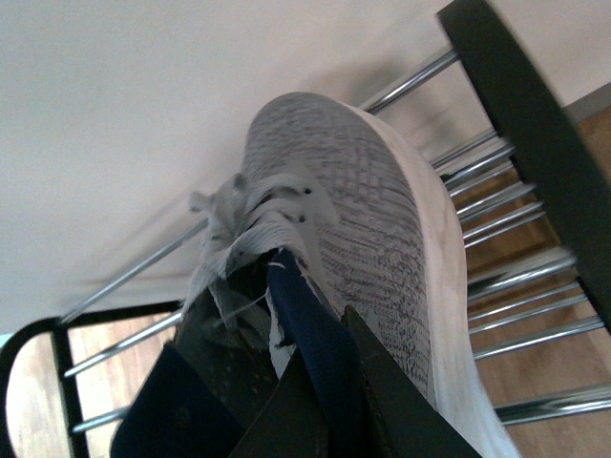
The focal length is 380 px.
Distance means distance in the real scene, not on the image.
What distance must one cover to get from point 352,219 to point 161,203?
0.755 feet

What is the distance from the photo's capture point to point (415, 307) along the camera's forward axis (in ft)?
0.390

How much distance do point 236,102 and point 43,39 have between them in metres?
0.102

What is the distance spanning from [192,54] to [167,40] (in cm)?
1.5

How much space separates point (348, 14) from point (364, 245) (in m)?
0.149

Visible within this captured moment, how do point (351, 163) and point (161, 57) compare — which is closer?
point (351, 163)

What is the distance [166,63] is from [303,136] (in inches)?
3.55

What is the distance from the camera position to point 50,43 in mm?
161

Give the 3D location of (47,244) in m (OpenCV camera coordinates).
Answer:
(-0.215, 0.009, 0.313)

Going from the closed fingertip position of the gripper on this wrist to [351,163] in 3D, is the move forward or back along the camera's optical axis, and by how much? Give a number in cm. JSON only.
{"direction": "forward", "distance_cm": 4.5}

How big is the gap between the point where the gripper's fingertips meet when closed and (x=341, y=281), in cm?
2.3

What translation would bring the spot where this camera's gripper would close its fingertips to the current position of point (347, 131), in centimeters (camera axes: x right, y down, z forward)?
(0.9, -6.4, 5.5)

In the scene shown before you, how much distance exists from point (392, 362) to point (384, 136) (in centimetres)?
10.2

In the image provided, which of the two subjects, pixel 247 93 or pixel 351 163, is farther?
pixel 247 93

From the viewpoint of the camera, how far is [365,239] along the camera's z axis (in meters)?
0.128

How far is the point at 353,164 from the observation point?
14.5 cm

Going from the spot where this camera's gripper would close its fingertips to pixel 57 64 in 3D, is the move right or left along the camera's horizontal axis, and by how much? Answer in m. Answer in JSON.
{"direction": "left", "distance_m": 0.121}

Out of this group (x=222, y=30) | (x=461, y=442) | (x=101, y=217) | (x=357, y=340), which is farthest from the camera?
(x=101, y=217)

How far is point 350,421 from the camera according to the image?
0.209 feet

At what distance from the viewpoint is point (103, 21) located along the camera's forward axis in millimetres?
161

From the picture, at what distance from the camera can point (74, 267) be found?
0.370 metres

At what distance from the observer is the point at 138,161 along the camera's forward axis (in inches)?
10.03

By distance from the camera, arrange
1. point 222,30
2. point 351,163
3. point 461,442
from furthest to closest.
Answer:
point 222,30
point 351,163
point 461,442

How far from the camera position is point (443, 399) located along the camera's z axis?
110 mm

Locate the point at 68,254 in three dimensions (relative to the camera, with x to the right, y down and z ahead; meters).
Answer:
(-0.213, 0.019, 0.339)

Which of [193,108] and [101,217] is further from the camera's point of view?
[101,217]

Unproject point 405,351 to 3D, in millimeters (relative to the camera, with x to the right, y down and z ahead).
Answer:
(30, 35, 113)
